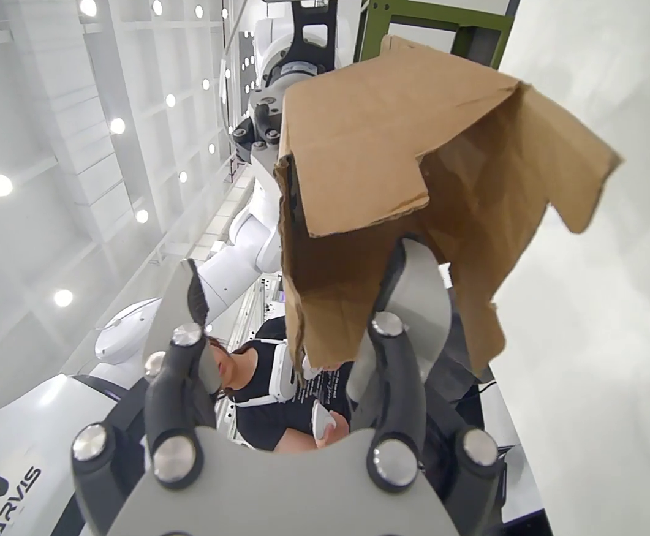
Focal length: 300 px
Relative to the camera, the spot at pixel (200, 104) sits at a depth of five thousand four hundred forty millimetres.
From the lens, the spot at pixel (592, 226) is about two hundred fifty-eight millimetres away.
The image puts the spot at pixel (423, 312) at a depth of ninety-one millimetres.
